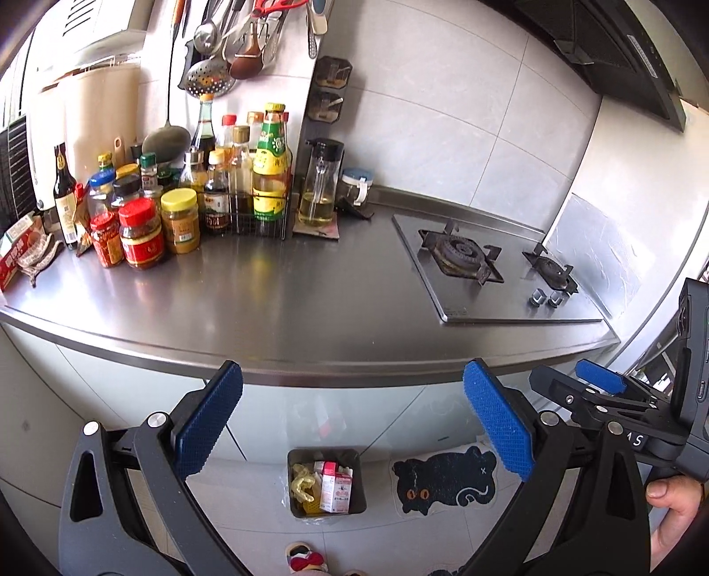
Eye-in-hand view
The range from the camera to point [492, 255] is 67 cm.
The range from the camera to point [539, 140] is 71 cm.
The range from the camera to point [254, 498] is 71 cm.
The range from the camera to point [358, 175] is 66 cm.
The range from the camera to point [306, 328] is 39 cm.
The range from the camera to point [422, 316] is 47 cm.
